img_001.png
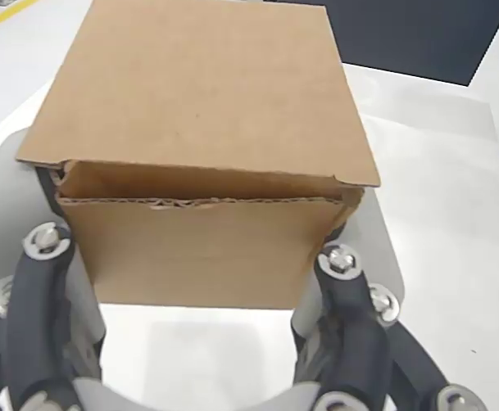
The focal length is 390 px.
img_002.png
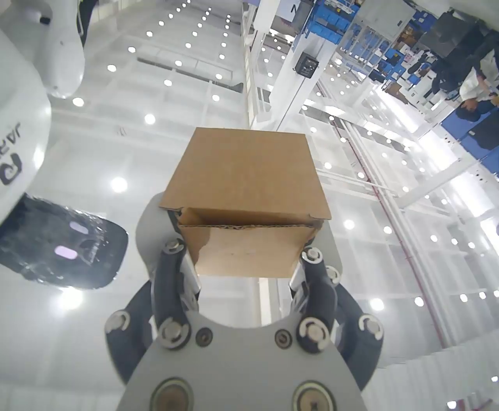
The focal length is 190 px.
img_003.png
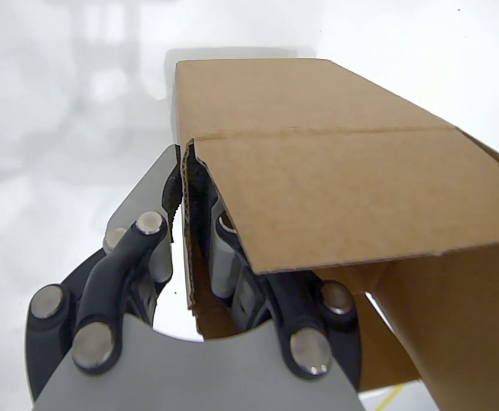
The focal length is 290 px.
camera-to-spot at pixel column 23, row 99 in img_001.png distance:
1.52 m
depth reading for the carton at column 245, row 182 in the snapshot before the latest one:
0.10 m
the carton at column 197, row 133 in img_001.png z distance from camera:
0.09 m
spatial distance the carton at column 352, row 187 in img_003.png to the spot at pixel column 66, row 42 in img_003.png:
0.15 m
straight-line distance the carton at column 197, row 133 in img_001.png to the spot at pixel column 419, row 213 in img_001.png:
0.37 m
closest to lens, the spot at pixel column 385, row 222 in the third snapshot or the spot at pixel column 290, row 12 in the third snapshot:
the spot at pixel column 385, row 222 in the third snapshot
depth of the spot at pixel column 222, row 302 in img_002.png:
4.10 m
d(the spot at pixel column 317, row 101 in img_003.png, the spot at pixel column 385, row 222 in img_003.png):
0.06 m
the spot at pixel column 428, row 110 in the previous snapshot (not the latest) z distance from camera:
3.16 m
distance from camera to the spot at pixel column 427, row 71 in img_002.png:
3.16 m
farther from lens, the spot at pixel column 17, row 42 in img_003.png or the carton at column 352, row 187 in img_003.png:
the spot at pixel column 17, row 42 in img_003.png
